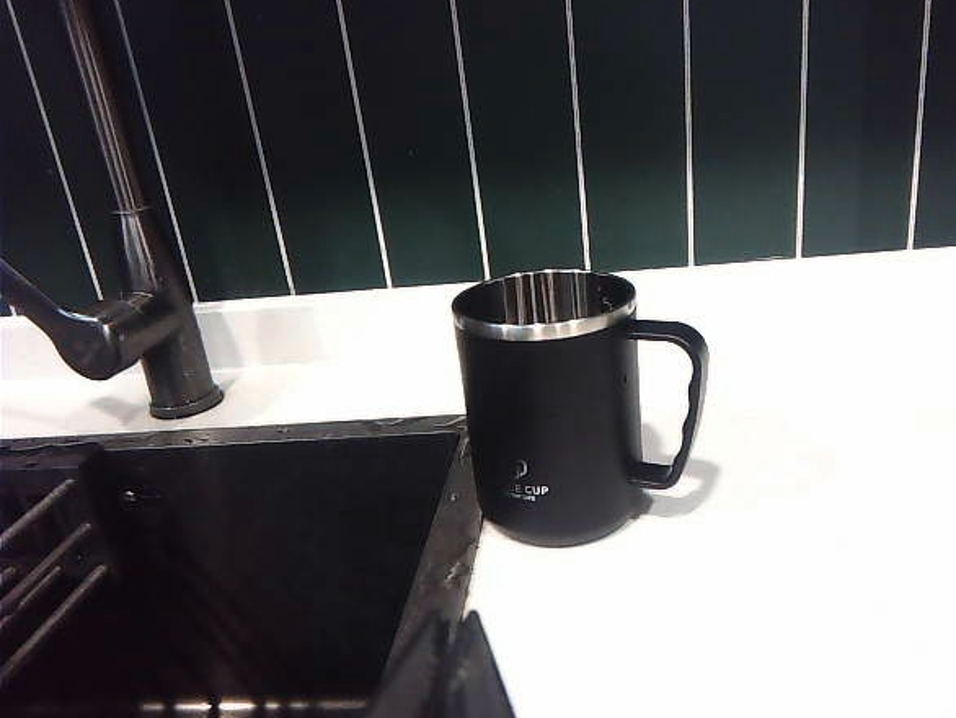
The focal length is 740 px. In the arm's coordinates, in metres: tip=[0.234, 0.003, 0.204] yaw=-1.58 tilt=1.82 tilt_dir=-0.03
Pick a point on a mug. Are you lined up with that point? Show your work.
Mug: at (557, 408)
Going straight down, the gripper lands: below the image
Error right in the image ≈ 0.011 m
Error up in the image ≈ 0.218 m
Image right, in the arm's axes = (cos(yaw), sin(yaw)) = (cos(-1.58), sin(-1.58)) = (-0.009, -1.000)
Image up, in the arm's axes = (-sin(yaw), cos(yaw)) = (1.000, -0.009)
Move = error right × image right + error up × image up = 0.011 × (-0.009, -1.000) + 0.218 × (1.000, -0.009) = (0.218, -0.013) m
Goal = tip + move = (0.234, 0.003) + (0.218, -0.013) = (0.452, -0.010) m
Length of the move = √(0.218² + (-0.013)²) = 0.218 m
Lined up (within 0.02 m)? 0.218 ≥ 0.02, so no
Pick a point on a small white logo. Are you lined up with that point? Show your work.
Small white logo: at (522, 482)
Going straight down, the gripper lands: below the image
Error right in the image ≈ -0.007 m
Error up in the image ≈ 0.219 m
Image right, in the arm's axes = (cos(yaw), sin(yaw)) = (cos(-1.58), sin(-1.58)) = (-0.009, -1.000)
Image up, in the arm's axes = (-sin(yaw), cos(yaw)) = (1.000, -0.009)
Move = error right × image right + error up × image up = -0.007 × (-0.009, -1.000) + 0.219 × (1.000, -0.009) = (0.219, 0.005) m
Goal = tip + move = (0.234, 0.003) + (0.219, 0.005) = (0.453, 0.008) m
Length of the move = √(0.219² + 0.005²) = 0.219 m
Lined up (within 0.02 m)? 0.219 ≥ 0.02, so no
